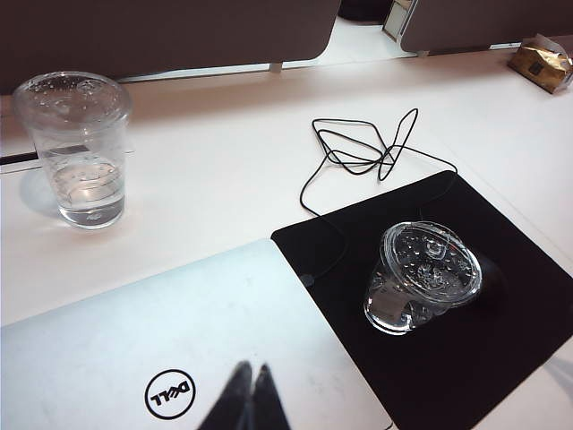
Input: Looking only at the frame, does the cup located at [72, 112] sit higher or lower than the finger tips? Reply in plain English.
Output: The cup located at [72, 112] is higher in the frame.
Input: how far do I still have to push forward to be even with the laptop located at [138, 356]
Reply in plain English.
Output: Projected onto the approach axis, the distance from the fingertips to the laptop located at [138, 356] comes to 0.185 meters.
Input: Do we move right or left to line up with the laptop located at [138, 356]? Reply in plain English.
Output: Relative to the gripper, the laptop located at [138, 356] is on the left.
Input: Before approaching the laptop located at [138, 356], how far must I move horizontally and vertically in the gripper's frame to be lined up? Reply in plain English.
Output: The in-plane displacement from the gripper axis to the laptop located at [138, 356] amounts to 0.127 meters to the left and 0.198 meters down.
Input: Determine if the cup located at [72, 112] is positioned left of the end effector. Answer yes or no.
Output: Yes
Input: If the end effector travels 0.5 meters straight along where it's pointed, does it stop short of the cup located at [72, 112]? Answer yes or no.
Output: No
